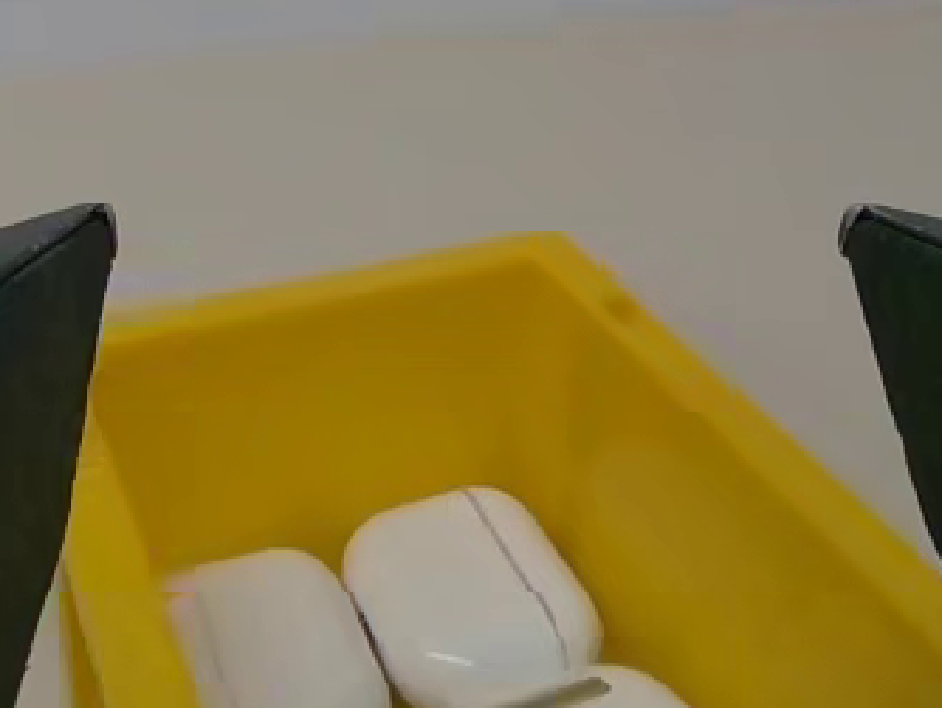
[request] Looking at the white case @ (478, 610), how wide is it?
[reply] 1.6 inches
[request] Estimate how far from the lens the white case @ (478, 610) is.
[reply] The white case @ (478, 610) sits about 8.7 inches away.
